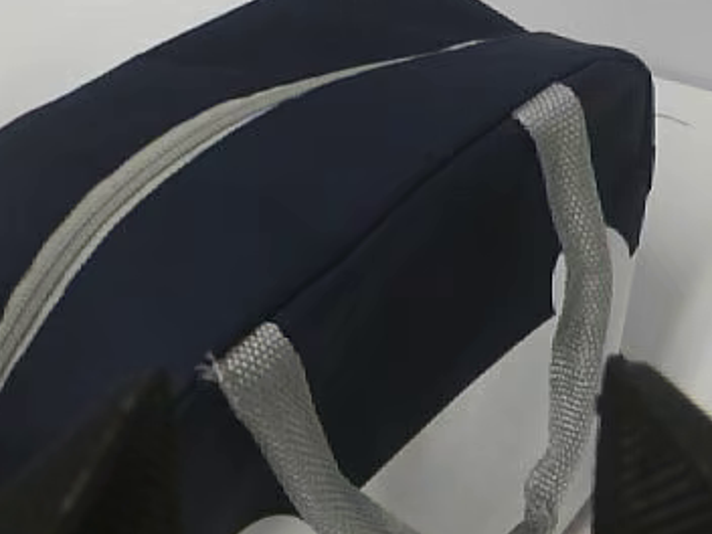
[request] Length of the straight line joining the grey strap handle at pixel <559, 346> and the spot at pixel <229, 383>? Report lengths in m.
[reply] about 0.136 m
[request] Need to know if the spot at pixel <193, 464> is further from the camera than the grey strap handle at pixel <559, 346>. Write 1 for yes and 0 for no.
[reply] 0
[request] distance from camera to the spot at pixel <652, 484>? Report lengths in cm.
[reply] about 9.8 cm
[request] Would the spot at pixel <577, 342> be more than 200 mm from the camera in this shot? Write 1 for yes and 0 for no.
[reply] 1
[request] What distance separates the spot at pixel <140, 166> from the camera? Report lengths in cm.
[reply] about 26.2 cm
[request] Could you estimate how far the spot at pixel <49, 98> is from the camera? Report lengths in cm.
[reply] about 66.3 cm
